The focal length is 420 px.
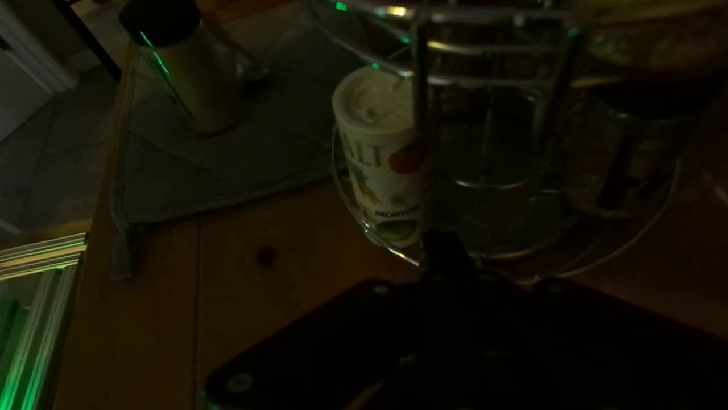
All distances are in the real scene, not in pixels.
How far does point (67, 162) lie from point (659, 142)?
191.1 cm

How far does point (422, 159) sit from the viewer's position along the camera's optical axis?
0.560 ft

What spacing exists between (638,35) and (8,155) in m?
2.201

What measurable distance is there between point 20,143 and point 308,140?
78.60 inches

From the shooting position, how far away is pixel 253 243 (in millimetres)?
260

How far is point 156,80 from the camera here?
0.354 m

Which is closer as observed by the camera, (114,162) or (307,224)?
(307,224)

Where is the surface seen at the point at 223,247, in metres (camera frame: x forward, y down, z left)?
(0.261, 0.025, 0.089)

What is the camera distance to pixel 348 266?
241 mm

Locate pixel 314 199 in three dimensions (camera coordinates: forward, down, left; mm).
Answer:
(271, -5, 34)

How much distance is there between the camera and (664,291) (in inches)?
8.10

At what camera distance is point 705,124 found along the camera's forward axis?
0.251 metres

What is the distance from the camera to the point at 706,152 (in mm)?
242

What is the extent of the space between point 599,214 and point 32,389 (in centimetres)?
42.1

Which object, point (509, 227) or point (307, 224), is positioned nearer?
point (509, 227)

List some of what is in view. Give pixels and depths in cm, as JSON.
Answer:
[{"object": "dark jar", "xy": [614, 154], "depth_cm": 16.9}, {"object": "grey mat", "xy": [187, 176], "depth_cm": 29.1}, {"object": "dark-lidded jar", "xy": [187, 74], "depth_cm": 26.5}, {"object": "bottom shelf", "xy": [392, 249], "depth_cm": 22.2}]

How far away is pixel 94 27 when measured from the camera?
2.057 m

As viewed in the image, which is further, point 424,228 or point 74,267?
point 74,267
